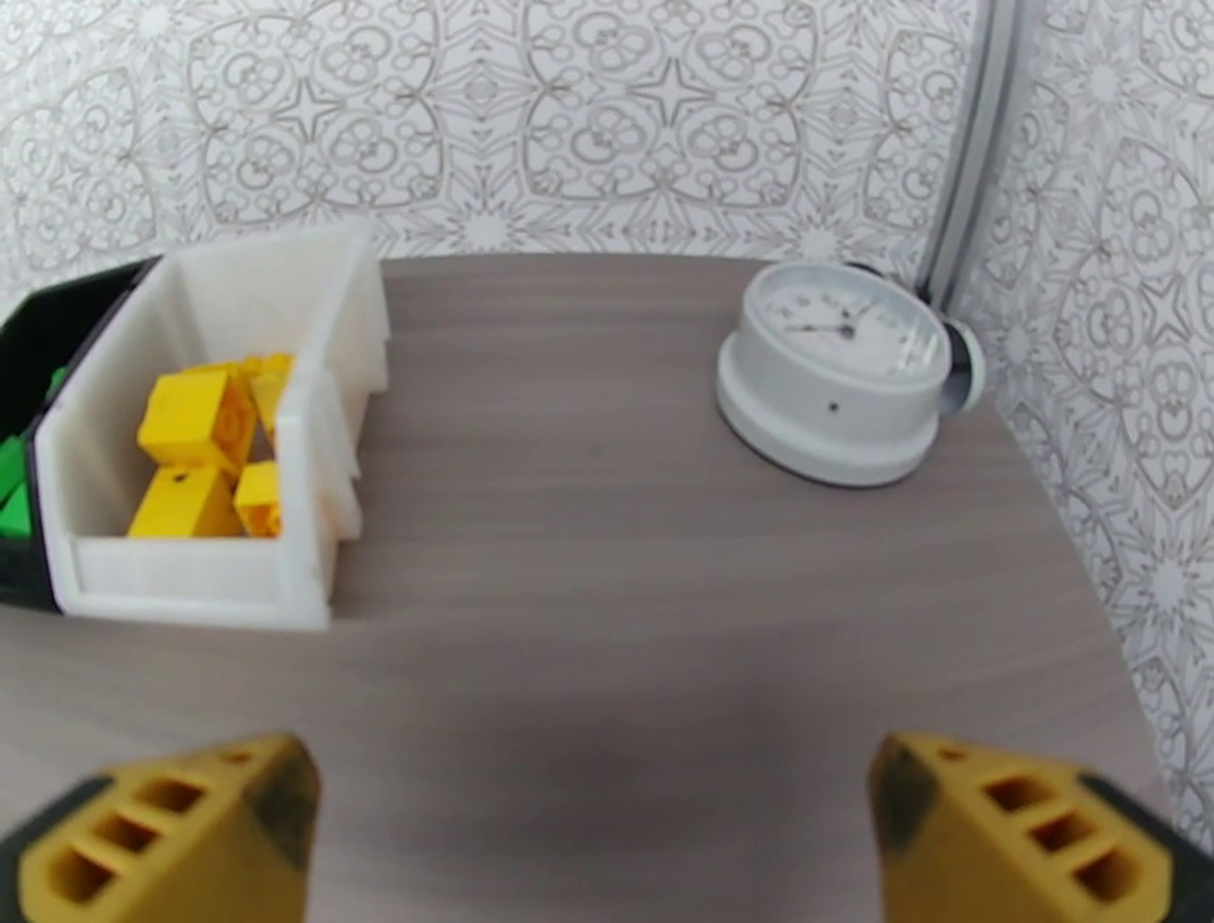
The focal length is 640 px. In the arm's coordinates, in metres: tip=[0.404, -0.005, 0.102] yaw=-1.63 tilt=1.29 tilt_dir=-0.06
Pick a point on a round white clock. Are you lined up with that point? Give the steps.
Round white clock: pixel (841, 369)
Where the gripper would land if lowered straight down: (604, 871)
Offset right in the image ≈ 0.095 m
Offset up in the image ≈ 0.169 m
Image right, in the arm's axes = (cos(yaw), sin(yaw)) = (cos(-1.63), sin(-1.63)) = (-0.059, -0.998)
Image up, in the arm's axes = (-sin(yaw), cos(yaw)) = (0.998, -0.059)
Move = offset right × image right + offset up × image up = 0.095 × (-0.059, -0.998) + 0.169 × (0.998, -0.059) = (0.163, -0.105) m
Goal = tip + move = (0.404, -0.005) + (0.163, -0.105) = (0.567, -0.110) m
Length of the move = √(0.163² + (-0.105)²) = 0.194 m
Lined up (within 0.02 m)? 0.194 ≥ 0.02, so no
